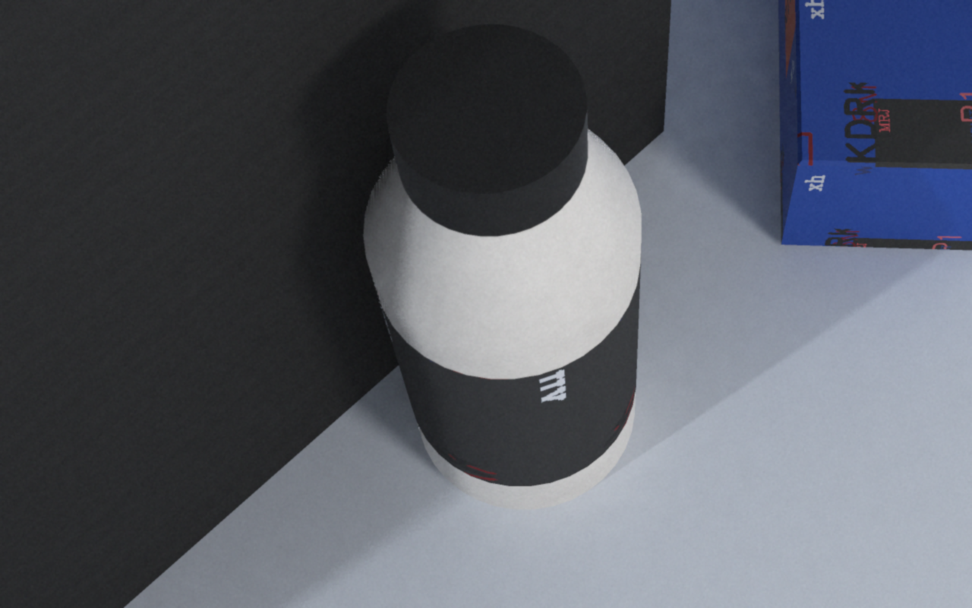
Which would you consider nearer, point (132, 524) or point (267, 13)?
point (267, 13)

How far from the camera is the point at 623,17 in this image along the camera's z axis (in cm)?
30.6

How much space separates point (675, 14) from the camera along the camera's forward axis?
376mm

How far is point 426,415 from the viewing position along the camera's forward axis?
296 millimetres

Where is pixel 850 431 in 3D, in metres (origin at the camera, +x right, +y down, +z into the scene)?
(0.078, 0.027, 0.325)

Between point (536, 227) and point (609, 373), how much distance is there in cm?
5.1

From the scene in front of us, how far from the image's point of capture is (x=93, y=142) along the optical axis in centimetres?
21.2

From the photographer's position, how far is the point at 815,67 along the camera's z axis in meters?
0.32

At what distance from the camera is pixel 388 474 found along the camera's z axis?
329 mm

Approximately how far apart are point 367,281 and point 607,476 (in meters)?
0.07

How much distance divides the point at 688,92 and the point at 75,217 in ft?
0.61

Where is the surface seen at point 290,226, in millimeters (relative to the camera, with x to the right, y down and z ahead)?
(-34, -14, 266)

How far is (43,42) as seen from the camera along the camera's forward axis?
19.2 centimetres

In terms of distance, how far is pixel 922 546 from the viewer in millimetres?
313

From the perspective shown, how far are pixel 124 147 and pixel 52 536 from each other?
0.09 meters

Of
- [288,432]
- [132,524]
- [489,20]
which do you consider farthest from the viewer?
[288,432]

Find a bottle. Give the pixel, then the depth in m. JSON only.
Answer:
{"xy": [507, 267], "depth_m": 0.239}

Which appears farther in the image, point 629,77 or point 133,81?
point 629,77
